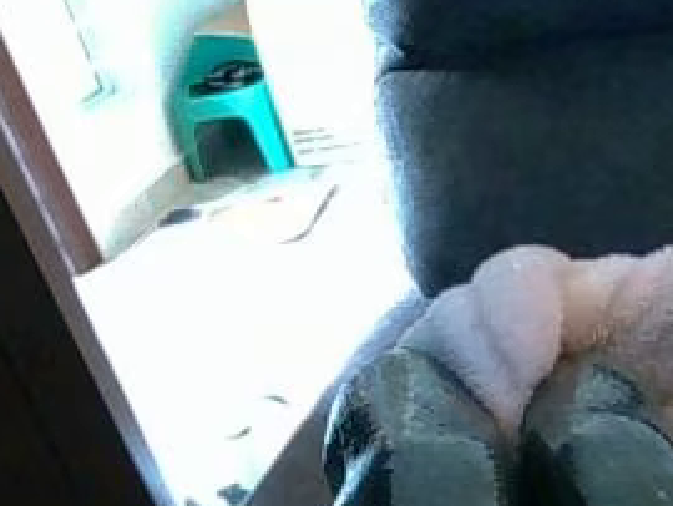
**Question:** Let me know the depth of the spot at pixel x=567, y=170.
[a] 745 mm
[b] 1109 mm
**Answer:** [a] 745 mm

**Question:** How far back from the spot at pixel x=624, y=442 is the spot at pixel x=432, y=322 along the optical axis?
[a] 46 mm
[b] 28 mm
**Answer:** [b] 28 mm

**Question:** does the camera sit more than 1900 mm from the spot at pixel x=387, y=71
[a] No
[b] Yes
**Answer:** [a] No

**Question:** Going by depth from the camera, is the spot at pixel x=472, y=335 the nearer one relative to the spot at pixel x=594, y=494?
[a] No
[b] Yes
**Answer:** [a] No

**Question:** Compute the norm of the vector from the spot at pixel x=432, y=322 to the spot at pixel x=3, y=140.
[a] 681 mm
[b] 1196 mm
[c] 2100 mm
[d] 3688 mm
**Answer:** [b] 1196 mm

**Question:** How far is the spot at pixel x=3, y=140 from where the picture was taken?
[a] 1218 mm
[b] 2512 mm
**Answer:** [a] 1218 mm

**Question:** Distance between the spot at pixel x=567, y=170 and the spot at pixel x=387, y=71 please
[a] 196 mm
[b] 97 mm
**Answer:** [a] 196 mm

